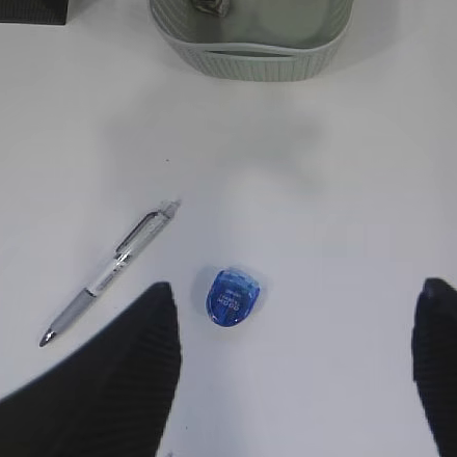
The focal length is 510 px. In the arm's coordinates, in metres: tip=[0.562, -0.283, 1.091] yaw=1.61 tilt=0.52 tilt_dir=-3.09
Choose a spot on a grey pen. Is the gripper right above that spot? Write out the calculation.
Grey pen: pixel (156, 220)
Where the gripper would land: (289, 251)
Error right in the image ≈ -0.109 m
Error up in the image ≈ 0.027 m
Image right, in the arm's axes = (cos(yaw), sin(yaw)) = (cos(1.61), sin(1.61)) = (-0.039, 0.999)
Image up, in the arm's axes = (-sin(yaw), cos(yaw)) = (-0.999, -0.039)
Move = error right * image right + error up * image up = -0.109 * (-0.039, 0.999) + 0.027 * (-0.999, -0.039) = (-0.023, -0.110) m
Target = tip + move = (0.562, -0.283) + (-0.023, -0.110) = (0.539, -0.393) m
Distance to move = sqrt((-0.023)^2 + (-0.110)^2) = 0.112 m
Lined up (within 0.02 m)? 0.112 >= 0.02, so no
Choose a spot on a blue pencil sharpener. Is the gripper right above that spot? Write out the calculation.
Blue pencil sharpener: pixel (235, 290)
Where the gripper would land: (289, 251)
Error right in the image ≈ -0.043 m
Error up in the image ≈ -0.028 m
Image right, in the arm's axes = (cos(yaw), sin(yaw)) = (cos(1.61), sin(1.61)) = (-0.039, 0.999)
Image up, in the arm's axes = (-sin(yaw), cos(yaw)) = (-0.999, -0.039)
Move = error right * image right + error up * image up = -0.043 * (-0.039, 0.999) + (-0.028) * (-0.999, -0.039) = (0.030, -0.042) m
Target = tip + move = (0.562, -0.283) + (0.030, -0.042) = (0.592, -0.325) m
Distance to move = sqrt(0.030^2 + (-0.042)^2) = 0.052 m
Lined up (within 0.02 m)? 0.052 >= 0.02, so no
